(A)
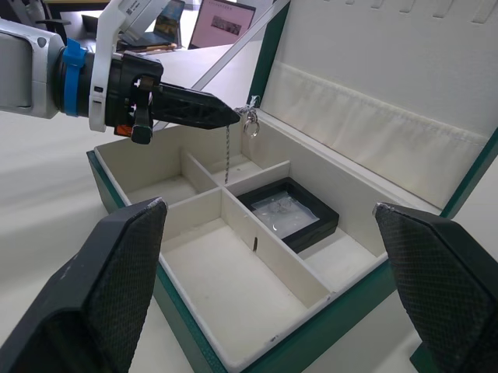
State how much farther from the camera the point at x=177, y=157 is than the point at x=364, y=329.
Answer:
Looks like 11.2 centimetres.
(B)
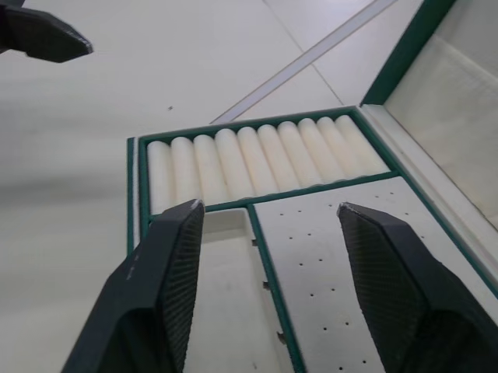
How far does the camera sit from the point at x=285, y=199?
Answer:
Estimated at 16.6 centimetres.
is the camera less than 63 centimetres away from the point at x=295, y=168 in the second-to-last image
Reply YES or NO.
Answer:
YES
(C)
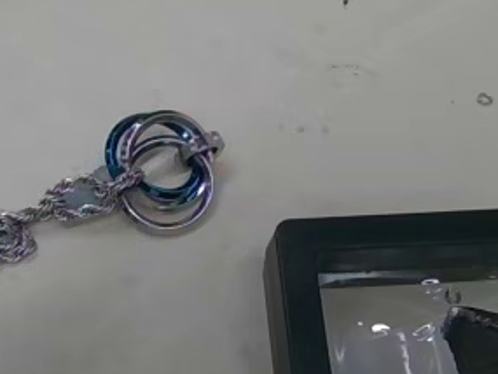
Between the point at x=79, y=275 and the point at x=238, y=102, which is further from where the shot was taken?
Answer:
The point at x=238, y=102 sits farther back.
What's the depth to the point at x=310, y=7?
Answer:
Depth: 17.2 centimetres.
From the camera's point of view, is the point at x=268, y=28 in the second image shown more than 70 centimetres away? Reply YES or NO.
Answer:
NO
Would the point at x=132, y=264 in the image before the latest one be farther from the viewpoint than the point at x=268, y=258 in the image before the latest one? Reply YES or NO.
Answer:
NO
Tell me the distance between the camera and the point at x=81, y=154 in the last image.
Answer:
About 14.6 centimetres from the camera.
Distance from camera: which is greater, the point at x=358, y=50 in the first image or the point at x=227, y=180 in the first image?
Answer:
The point at x=227, y=180 in the first image is farther.
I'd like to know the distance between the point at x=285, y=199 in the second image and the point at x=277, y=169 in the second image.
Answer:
I get 2.5 centimetres.
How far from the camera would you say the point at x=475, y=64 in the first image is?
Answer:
It's about 19.0 centimetres away.
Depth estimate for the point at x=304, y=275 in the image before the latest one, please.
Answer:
Maybe 13.8 centimetres.
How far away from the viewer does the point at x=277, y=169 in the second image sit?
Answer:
18.4 centimetres or so.
